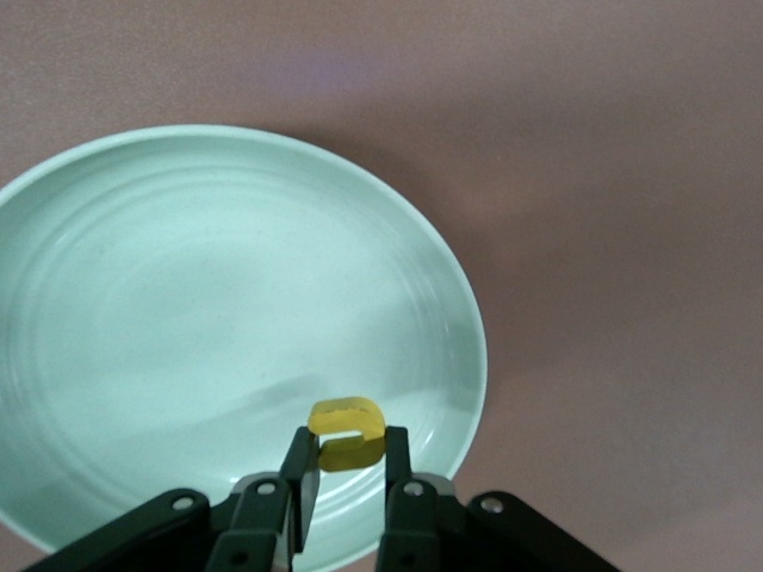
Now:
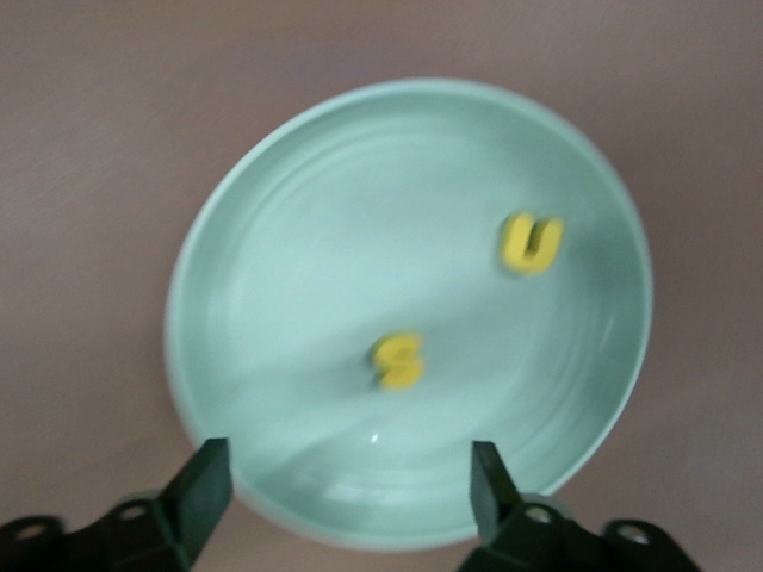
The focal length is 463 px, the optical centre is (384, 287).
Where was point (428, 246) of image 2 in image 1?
[249, 292]
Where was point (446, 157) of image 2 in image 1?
[263, 200]
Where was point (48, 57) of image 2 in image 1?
out of view
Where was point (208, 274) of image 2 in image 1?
out of view
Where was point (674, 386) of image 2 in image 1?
[530, 439]
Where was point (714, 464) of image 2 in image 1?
[570, 511]
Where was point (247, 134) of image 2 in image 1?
[25, 160]
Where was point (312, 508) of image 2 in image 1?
hidden
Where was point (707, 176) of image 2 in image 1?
[573, 231]
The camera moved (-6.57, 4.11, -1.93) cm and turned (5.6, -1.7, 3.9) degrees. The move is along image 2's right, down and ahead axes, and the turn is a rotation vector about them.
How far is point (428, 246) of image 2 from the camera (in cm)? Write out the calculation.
In image 1: (249, 292)
Lens distortion: small
Corrected for the turn = (249, 292) rotated by (-5.6, 1.7, -3.9) degrees = (265, 346)
Shift in x = 265 - 428 = -163 px
Pixels from centre = 265 - 384 = -119 px
Depth = (focal length × move right - pixels from centre × move ahead) / shift = (463 × (-6.57) - (-119) × (-1.93)) / (-163) = (-3041.91 - 229.67) / (-163) = -3271.58 / (-163) = 20.1 cm
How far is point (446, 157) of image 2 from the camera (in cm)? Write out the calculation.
In image 1: (263, 200)
Lens distortion: small
Corrected for the turn = (263, 200) rotated by (-5.6, 1.7, -3.9) degrees = (275, 254)
Shift in x = 275 - 446 = -171 px
Pixels from centre = 275 - 384 = -109 px
Depth = (focal length × move right - pixels from centre × move ahead) / shift = (463 × (-6.57) - (-109) × (-1.93)) / (-171) = (-3041.91 - 210.37) / (-171) = -3252.28 / (-171) = 19.0 cm
